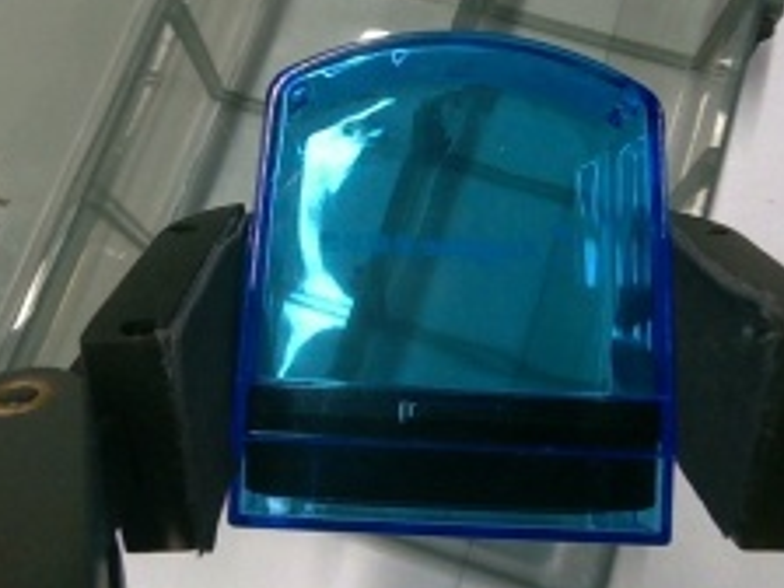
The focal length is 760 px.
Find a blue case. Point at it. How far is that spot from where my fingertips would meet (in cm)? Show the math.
Where the fingertips would meet: pixel (425, 307), depth: about 10.8 cm
Blue case: pixel (512, 355), depth: about 8.2 cm
Ahead = object depth - fingertip depth = 8.2 - 10.8 = -2.6 cm
Right of the fingertips: about 0.8 cm
Down from the fingertips: about 0.6 cm
Distance = sqrt(ahead^2 + right^2 + down^2) = sqrt((-2.6)^2 + 0.8^2 + 0.6^2) = 2.8 cm
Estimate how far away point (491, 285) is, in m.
0.084
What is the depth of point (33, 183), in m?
0.207
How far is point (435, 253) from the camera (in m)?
0.085
